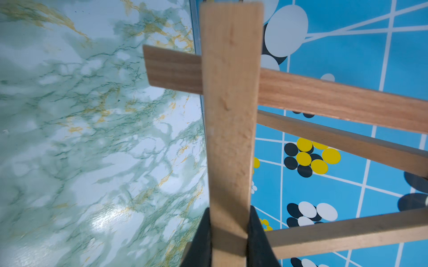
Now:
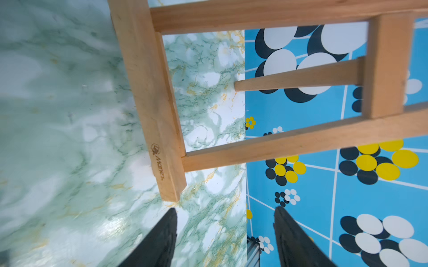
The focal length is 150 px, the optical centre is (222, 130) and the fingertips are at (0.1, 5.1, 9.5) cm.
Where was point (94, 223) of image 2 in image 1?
[42, 238]
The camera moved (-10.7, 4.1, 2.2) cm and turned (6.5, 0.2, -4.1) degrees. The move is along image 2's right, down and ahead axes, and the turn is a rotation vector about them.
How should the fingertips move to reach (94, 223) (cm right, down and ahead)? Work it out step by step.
In image 1: (42, 238)
Lens distortion: small
With the camera's turn undone = (42, 238) rotated by (-6.5, -0.2, 4.1) degrees = (16, 252)
Parallax in x = 16 - 94 = -78 px
Pixels from centre = 16 - 222 = -206 px
Depth = (focal length × move right - pixels from centre × move ahead) / parallax = (150 × (-10.7) - (-206) × 2.2) / (-78) = (-1605 - (-453.2)) / (-78) = -1151.8 / (-78) = 14.8 cm
Right of the camera ≈ -12.7 cm
Down from the camera ≈ 8.7 cm
From the fingertips = (right, down, depth) - fingertips = (-12.7, 8.7, 14.8) - (0.1, 5.1, 9.5) = (-12.8, 3.6, 5.3) cm
Between the fingers? no
